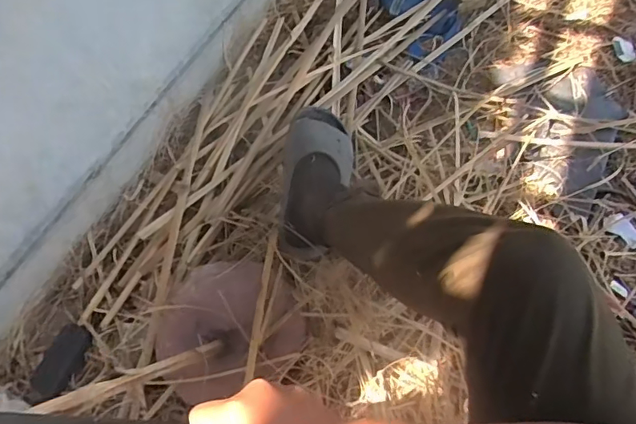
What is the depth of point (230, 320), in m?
0.720
